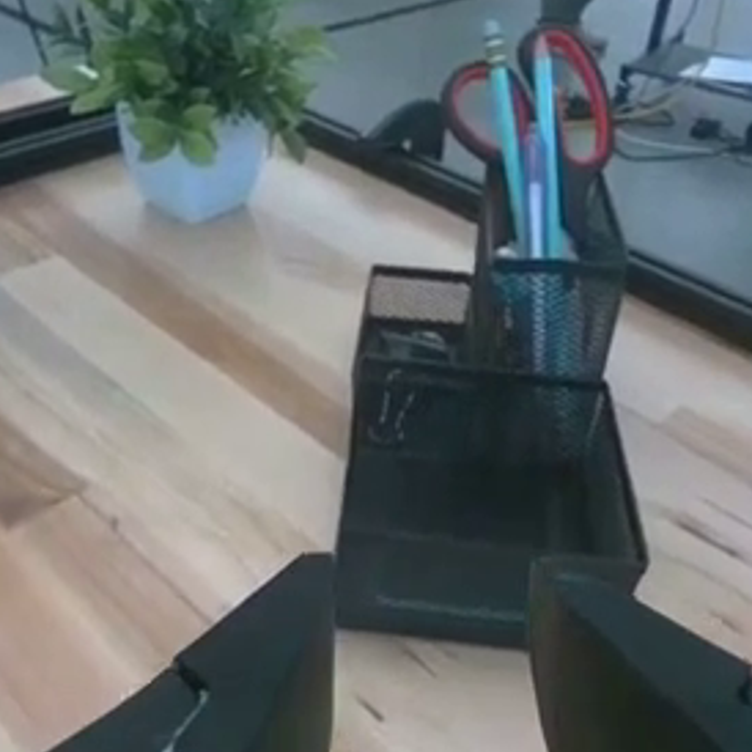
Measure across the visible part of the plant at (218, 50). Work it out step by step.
Actual span ≈ 14.6 cm
Edge pixels: (67, 50), (325, 50)
Span in the image = 325 − 67 = 258 px
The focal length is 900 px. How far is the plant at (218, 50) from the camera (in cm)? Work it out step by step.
Distance from the camera = focal length × actual span / span in the image = 900 × 14.6 / 258 = 50.9 cm
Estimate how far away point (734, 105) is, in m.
3.01
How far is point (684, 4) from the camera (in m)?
3.30
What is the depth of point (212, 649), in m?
0.08
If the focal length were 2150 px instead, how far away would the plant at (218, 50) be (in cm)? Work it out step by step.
Distance from the camera = focal length × actual span / span in the image = 2150 × 14.6 / 258 = 121.7 cm
